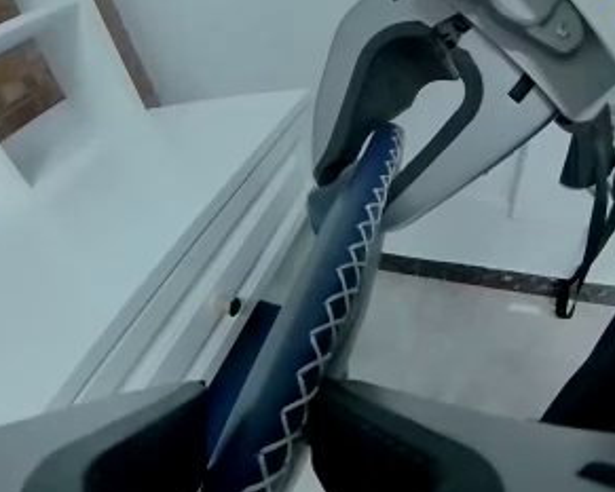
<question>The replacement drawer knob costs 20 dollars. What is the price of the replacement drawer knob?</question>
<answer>20 dollars</answer>
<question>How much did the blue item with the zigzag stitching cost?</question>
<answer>Can't tell from the photo.</answer>
<question>What's the depth to the spot at pixel x=56, y=376?</question>
<answer>0.172 meters</answer>
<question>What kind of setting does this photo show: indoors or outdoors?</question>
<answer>Indoors</answer>
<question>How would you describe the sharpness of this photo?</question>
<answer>The photo is somewhat soft and lacks fine detail.</answer>
